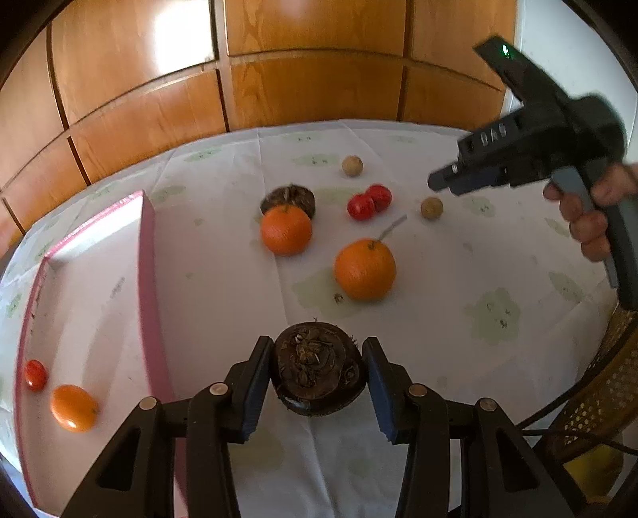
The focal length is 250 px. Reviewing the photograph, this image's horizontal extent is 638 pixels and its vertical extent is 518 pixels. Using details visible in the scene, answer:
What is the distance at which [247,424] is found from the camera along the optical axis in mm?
67

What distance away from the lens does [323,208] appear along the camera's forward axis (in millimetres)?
236

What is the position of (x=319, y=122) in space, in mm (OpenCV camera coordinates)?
(5, -313, 422)

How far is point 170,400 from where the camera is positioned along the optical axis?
10.8 cm

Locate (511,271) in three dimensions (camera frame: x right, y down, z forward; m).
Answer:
(0.192, -0.006, 0.186)

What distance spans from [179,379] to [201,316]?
1.86 inches

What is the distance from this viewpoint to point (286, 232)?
17.2cm

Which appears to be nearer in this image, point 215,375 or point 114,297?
point 215,375

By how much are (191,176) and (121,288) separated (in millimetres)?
191

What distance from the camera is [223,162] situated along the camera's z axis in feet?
1.010

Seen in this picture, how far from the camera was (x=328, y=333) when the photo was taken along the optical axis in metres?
0.108

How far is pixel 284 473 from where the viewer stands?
0.316 feet

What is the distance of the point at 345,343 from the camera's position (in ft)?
0.347

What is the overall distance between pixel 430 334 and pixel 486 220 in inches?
7.33

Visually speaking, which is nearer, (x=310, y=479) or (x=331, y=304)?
(x=310, y=479)

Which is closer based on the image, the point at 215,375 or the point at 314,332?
the point at 314,332

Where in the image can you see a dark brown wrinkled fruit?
(288, 199)

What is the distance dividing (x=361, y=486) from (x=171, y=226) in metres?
0.271
